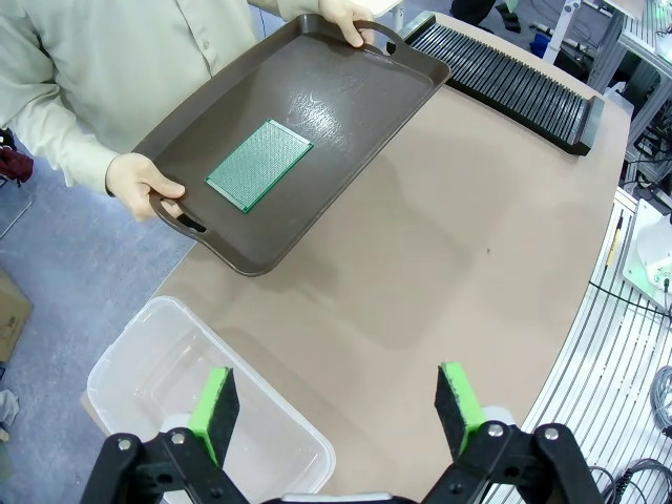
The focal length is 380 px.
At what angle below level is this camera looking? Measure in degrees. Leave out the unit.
68
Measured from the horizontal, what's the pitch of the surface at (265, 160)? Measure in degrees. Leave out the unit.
3
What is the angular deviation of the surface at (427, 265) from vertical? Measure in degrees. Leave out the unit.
90
